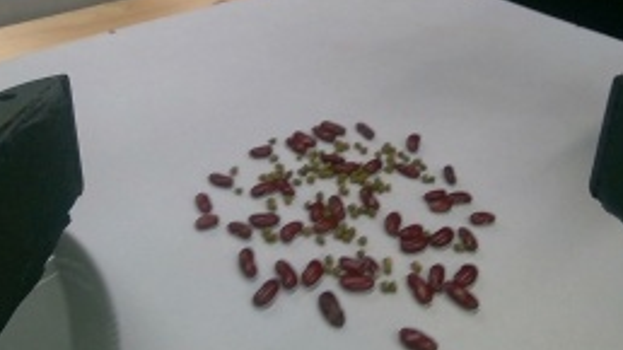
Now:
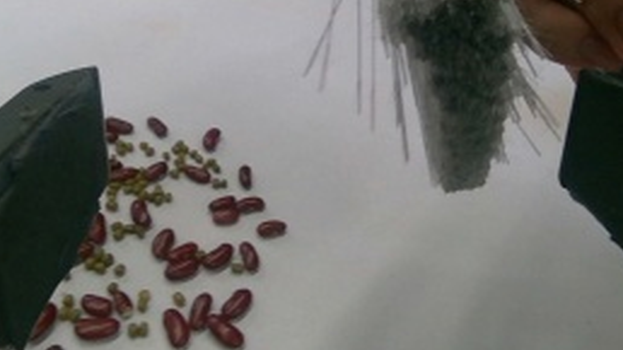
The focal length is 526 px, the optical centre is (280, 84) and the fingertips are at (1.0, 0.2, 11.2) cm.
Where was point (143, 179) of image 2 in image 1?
[365, 172]
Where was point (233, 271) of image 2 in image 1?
[455, 249]
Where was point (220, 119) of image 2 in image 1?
[419, 125]
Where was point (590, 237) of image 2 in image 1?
out of view
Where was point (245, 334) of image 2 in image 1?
[478, 299]
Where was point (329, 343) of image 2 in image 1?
[553, 315]
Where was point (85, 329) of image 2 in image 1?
[348, 281]
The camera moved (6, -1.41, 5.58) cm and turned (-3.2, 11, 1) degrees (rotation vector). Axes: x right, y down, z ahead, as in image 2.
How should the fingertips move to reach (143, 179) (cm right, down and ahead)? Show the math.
In image 1: (365, 172)
Lens distortion: small
Without the rotation = (365, 172) rotated by (3.2, -11, -1) degrees = (264, 140)
Shift in x = 264 − 143 = 121 px
Pixels from centre = 264 − 280 = -16 px
Depth = (focal length × move right − pixels from centre × move ahead) ÷ shift = (526 × 6 − (-16) × 5.58) ÷ 121 = (3156 − (-89.28)) ÷ 121 = 3245.28 ÷ 121 = 26.8 cm
Right of the camera = (x − centre x) × depth ÷ focal length = (143 − 280) × 26.8 ÷ 526 = -7.0 cm
Down from the camera = (y − centre y) × depth ÷ focal length = (179 − 84) × 26.8 ÷ 526 = 4.8 cm
From the fingertips = (right, down, depth) − fingertips = (-7.0, 4.8, 26.8) − (1.0, 0.2, 11.2) = (-8.0, 4.6, 15.6) cm
Would the fingertips close on that exact spot? no
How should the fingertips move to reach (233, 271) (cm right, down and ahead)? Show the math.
In image 1: (455, 249)
Lens distortion: small
Without the rotation = (455, 249) rotated by (3.2, -11, -1) degrees = (349, 209)
Shift in x = 349 − 233 = 116 px
Pixels from centre = 349 − 280 = 69 px
Depth = (focal length × move right − pixels from centre × move ahead) ÷ shift = (526 × 6 − 69 × 5.58) ÷ 116 = (3156 − 385.02) ÷ 116 = 2770.98 ÷ 116 = 23.9 cm
Right of the camera = (x − centre x) × depth ÷ focal length = (233 − 280) × 23.9 ÷ 526 = -2.1 cm
Down from the camera = (y − centre y) × depth ÷ focal length = (271 − 84) × 23.9 ÷ 526 = 8.5 cm
From the fingertips = (right, down, depth) − fingertips = (-2.1, 8.5, 23.9) − (1.0, 0.2, 11.2) = (-3.1, 8.3, 12.7) cm
Would the fingertips close on that exact spot? no
